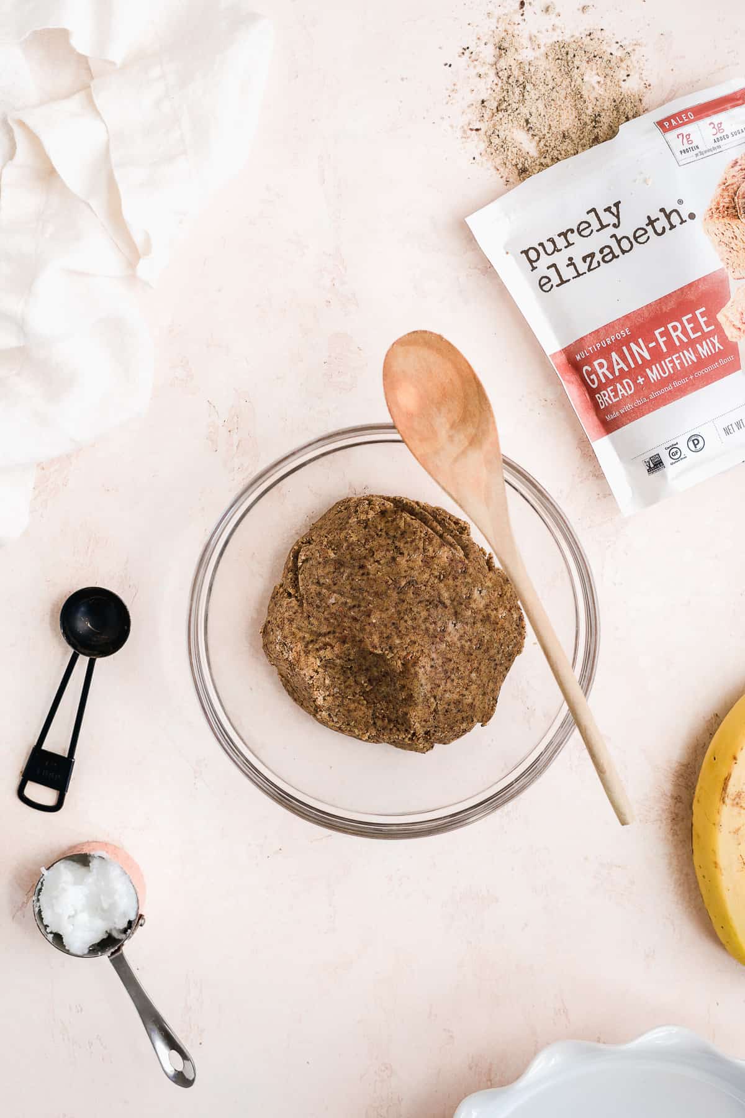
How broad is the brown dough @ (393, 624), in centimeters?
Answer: 13.2cm
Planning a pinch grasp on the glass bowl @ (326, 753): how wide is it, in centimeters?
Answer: 22.4cm
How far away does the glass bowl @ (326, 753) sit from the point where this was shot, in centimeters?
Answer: 54.2cm
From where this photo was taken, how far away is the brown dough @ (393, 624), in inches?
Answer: 19.6in
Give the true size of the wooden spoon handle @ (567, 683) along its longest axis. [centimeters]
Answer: 16.0cm
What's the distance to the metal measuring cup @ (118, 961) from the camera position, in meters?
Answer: 0.546m
